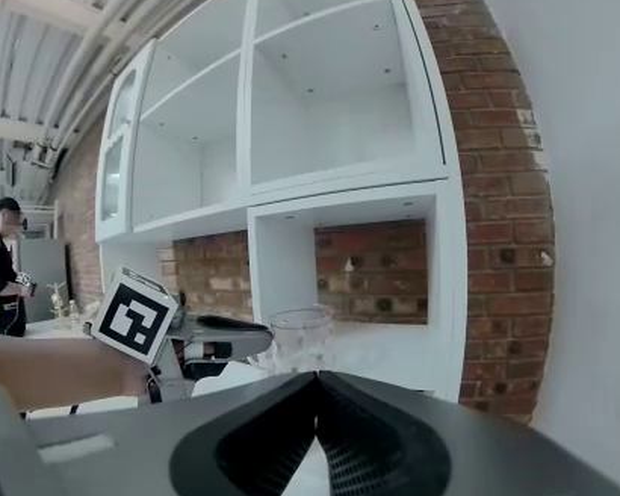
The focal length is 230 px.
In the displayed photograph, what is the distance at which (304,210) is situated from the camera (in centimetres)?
32.8

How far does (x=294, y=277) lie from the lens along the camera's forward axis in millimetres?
445

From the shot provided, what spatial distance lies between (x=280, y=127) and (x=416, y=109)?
25.5 centimetres

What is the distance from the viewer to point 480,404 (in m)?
0.447

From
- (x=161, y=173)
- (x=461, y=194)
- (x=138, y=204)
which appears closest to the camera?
(x=461, y=194)

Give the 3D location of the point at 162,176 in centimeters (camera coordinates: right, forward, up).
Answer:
(-43.1, 60.1, 21.4)

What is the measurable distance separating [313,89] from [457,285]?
528mm

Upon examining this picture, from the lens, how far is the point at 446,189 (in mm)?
235

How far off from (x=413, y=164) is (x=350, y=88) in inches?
14.96

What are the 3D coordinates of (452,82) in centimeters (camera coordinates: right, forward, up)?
(37.2, 47.7, 44.9)

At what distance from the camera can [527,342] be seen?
0.409 m

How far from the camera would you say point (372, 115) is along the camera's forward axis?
1.629 ft

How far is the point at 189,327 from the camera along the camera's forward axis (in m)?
0.223

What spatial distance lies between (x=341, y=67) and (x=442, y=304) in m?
0.502

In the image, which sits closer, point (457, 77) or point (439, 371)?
point (439, 371)

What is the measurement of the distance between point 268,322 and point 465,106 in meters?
0.682

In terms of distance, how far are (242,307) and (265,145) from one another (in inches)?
21.81

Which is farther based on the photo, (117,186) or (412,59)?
(117,186)

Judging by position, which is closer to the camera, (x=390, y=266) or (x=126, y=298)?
(x=126, y=298)

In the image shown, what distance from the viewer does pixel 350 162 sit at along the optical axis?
0.521 m

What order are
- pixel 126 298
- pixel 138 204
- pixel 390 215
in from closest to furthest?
pixel 126 298
pixel 390 215
pixel 138 204

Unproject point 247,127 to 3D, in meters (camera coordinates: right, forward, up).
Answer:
(-0.104, 0.353, 0.199)

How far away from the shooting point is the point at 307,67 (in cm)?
42.5
